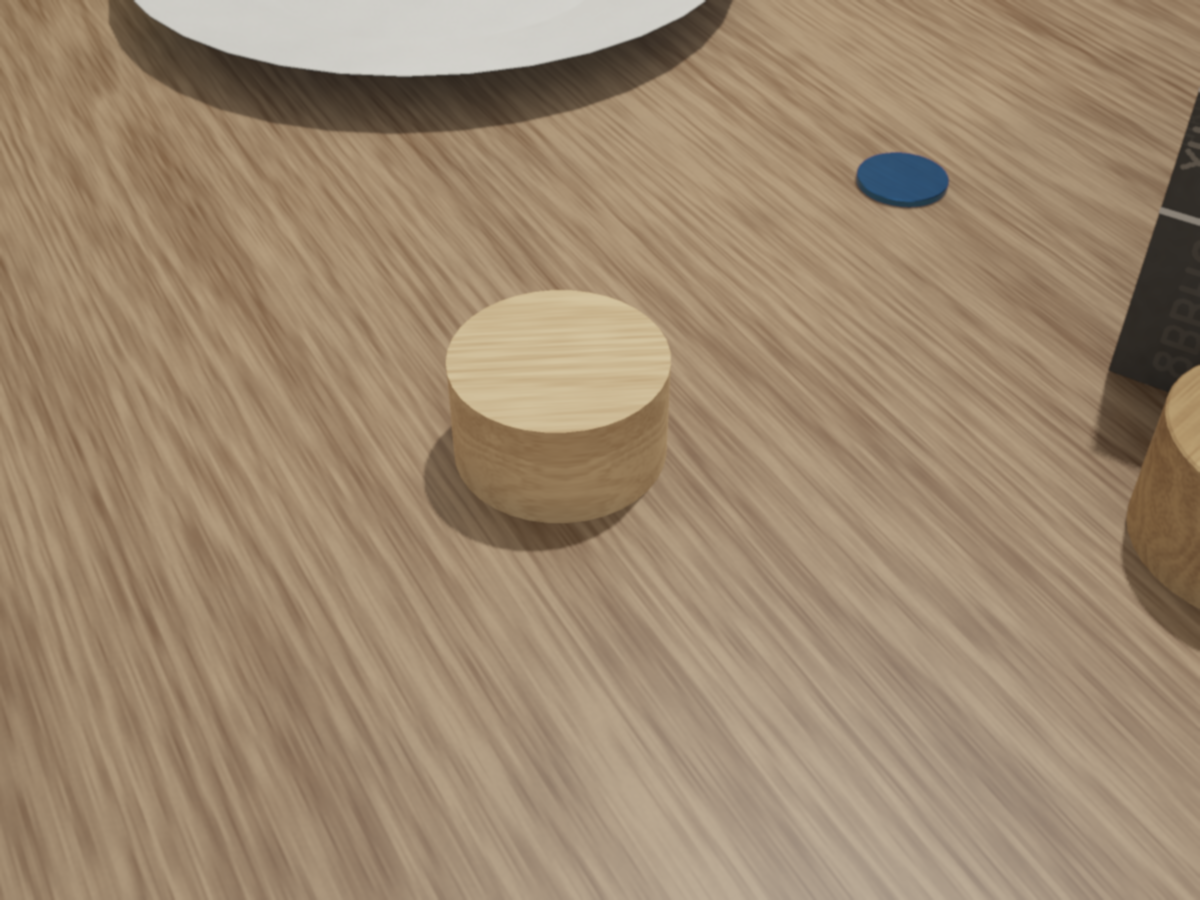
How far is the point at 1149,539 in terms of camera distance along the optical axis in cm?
23.0

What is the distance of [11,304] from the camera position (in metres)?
0.286

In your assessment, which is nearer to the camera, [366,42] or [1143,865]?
[1143,865]

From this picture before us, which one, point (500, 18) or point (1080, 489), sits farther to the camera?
point (500, 18)

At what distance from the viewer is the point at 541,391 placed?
23.4cm

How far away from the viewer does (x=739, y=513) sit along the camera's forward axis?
9.54 inches

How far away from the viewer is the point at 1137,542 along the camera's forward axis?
234 mm

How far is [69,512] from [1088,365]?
19.2 centimetres

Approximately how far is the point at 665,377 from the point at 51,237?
0.151 meters

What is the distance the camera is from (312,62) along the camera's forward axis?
333 millimetres

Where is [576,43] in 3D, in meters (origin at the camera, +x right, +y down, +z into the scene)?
(-0.006, -0.100, 0.342)

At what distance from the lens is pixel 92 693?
21.4cm

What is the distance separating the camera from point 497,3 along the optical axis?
379 millimetres

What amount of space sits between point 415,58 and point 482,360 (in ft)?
0.423

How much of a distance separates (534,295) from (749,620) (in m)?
0.072

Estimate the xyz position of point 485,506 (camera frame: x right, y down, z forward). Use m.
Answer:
(-0.020, 0.010, 0.243)

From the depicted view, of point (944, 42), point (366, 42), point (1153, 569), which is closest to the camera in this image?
point (1153, 569)
